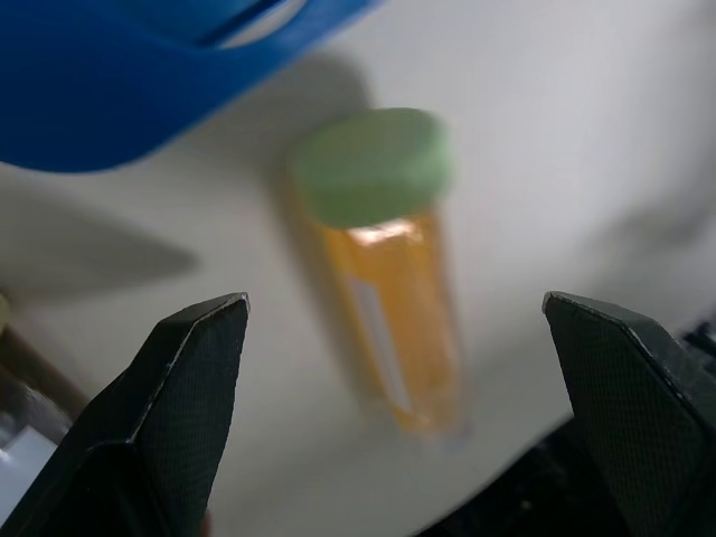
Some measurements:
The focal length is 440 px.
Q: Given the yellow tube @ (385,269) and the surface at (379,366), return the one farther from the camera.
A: surface at (379,366)
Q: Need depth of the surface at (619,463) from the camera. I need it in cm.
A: 7.3
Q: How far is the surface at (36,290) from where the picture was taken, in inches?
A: 3.9
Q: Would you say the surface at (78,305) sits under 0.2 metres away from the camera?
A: Yes.
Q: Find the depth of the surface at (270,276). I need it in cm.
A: 12.2
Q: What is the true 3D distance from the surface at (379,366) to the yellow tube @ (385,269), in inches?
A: 1.6
